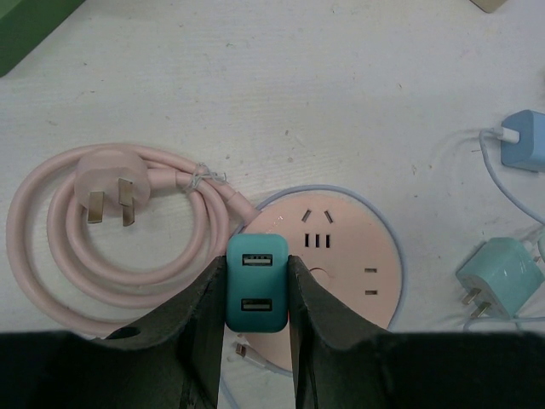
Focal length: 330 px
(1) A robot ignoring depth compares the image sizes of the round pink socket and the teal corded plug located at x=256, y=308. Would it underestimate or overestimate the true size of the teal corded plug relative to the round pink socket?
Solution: Overestimate
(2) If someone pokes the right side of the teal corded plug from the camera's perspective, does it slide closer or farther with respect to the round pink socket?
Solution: Farther
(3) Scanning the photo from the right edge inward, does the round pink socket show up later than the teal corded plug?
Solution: No
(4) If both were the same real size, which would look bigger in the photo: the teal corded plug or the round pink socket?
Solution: The teal corded plug
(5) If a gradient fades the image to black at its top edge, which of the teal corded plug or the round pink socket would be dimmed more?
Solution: The round pink socket
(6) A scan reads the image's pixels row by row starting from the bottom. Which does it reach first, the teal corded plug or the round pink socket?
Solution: The teal corded plug
